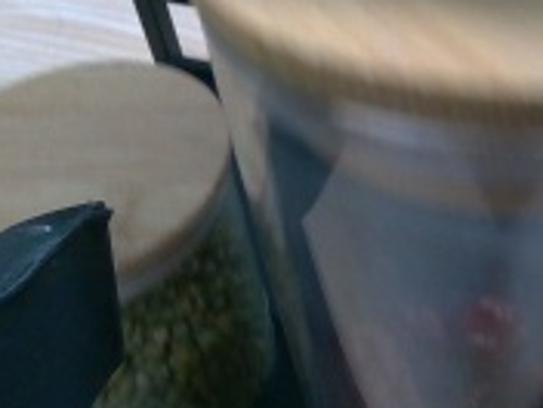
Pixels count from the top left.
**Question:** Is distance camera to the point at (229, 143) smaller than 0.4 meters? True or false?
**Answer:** True

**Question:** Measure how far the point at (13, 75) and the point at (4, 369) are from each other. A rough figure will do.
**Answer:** Just about 0.32 meters.

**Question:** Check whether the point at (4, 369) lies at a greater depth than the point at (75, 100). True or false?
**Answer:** False

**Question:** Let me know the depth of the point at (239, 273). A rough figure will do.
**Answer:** Somewhere near 0.17 meters.

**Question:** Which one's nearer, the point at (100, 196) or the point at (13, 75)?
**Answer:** The point at (100, 196) is in front.

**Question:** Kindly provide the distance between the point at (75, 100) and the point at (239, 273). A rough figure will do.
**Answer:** It comes to 0.06 meters.

